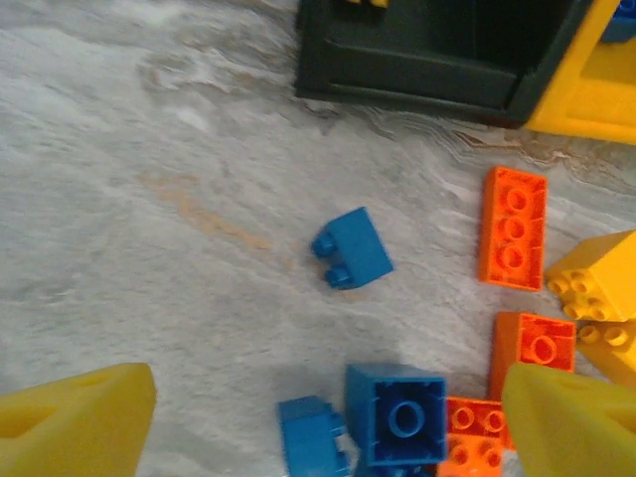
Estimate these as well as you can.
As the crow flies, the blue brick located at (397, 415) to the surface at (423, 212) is 10.5 centimeters.
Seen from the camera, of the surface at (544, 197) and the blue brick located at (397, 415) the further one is the surface at (544, 197).
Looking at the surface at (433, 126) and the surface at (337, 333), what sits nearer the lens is the surface at (337, 333).
